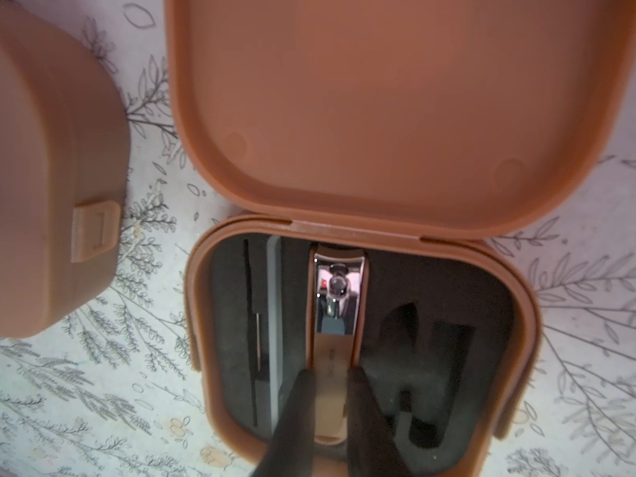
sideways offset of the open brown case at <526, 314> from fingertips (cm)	5.3 to the right
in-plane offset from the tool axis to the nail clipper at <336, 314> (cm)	0.2 to the right, then 2.8 up
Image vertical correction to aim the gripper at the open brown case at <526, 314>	up
